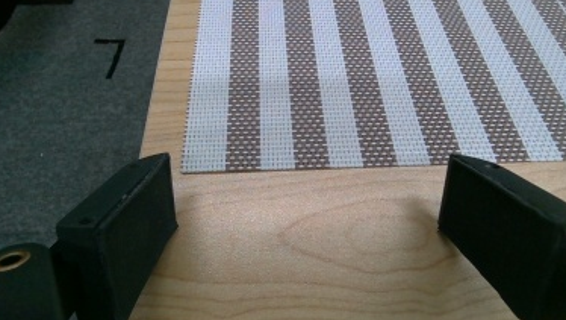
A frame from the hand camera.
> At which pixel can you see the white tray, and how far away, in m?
no white tray in this image
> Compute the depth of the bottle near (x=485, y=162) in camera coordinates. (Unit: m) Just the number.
not in view
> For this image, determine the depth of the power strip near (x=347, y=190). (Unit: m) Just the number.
no power strip visible
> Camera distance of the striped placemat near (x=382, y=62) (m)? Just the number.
0.130
